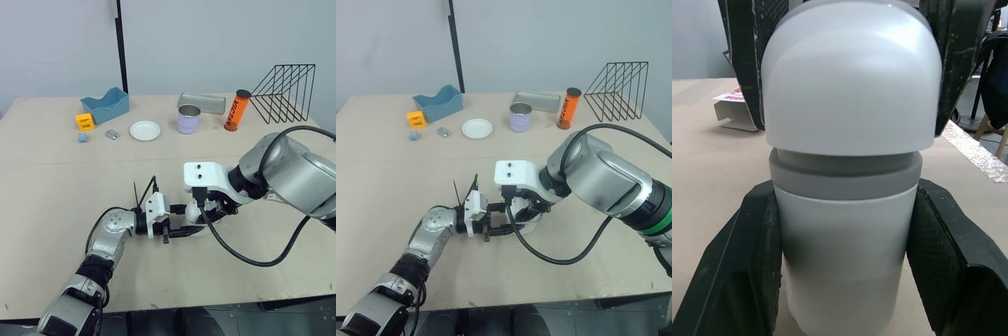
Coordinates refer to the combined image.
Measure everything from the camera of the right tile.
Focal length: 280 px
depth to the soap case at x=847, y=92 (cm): 5.4
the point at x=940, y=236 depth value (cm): 6.4
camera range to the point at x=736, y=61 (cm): 6.5
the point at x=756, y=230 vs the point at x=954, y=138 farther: point at x=954, y=138
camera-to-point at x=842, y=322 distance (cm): 8.1
